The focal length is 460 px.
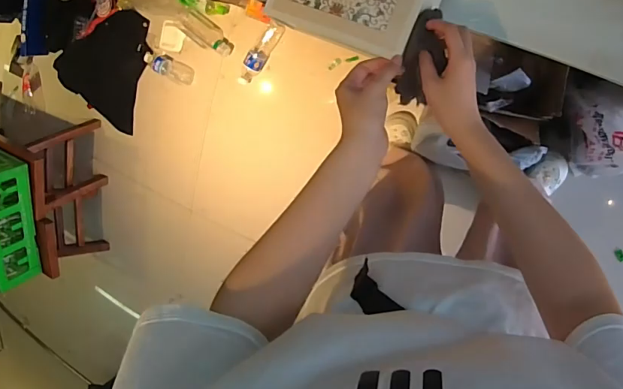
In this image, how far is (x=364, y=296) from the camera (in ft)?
1.650

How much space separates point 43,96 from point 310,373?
2200 millimetres

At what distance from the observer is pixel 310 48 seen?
1445 mm

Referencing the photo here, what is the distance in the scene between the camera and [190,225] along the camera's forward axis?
1.769 m

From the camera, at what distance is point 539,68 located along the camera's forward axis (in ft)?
3.671

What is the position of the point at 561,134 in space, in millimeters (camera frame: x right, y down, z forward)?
(717, -164, 1185)

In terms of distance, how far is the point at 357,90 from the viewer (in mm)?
480

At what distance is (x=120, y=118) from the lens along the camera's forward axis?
1.797 metres

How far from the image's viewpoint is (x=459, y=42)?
1.538 feet

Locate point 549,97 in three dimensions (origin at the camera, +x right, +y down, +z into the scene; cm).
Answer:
(61.9, -24.8, 107.2)

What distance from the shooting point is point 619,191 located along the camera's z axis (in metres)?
1.252

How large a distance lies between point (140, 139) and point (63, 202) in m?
0.439

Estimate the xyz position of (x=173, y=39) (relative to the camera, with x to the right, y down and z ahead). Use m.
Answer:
(-0.539, -0.559, 1.619)

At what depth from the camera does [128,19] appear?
5.549 ft

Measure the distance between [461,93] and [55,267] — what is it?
5.547ft
